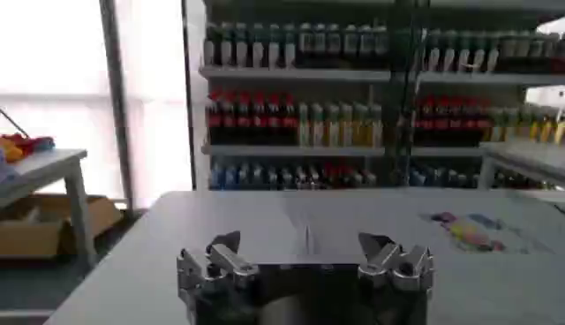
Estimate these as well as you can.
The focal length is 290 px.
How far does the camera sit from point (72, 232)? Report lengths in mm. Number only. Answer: 1655
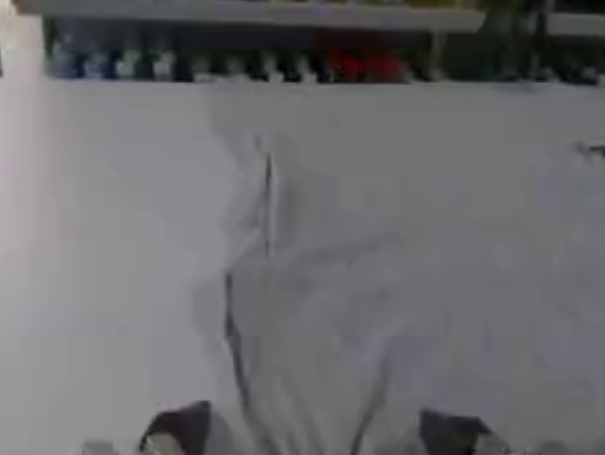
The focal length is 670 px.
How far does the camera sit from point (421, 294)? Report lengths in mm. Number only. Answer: 295
